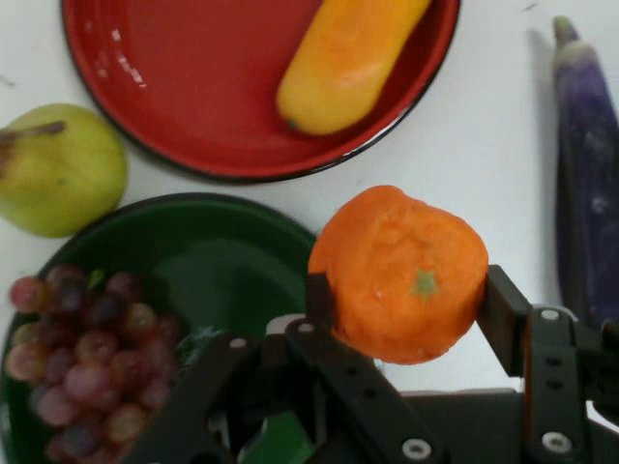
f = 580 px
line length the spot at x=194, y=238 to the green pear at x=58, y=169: 8 cm.
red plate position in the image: x=185, y=87
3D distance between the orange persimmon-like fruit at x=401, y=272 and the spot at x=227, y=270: 19 cm.
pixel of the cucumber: Not visible.
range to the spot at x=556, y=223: 34 cm.
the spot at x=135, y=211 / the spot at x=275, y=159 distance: 9 cm.
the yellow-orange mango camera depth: 31 cm.
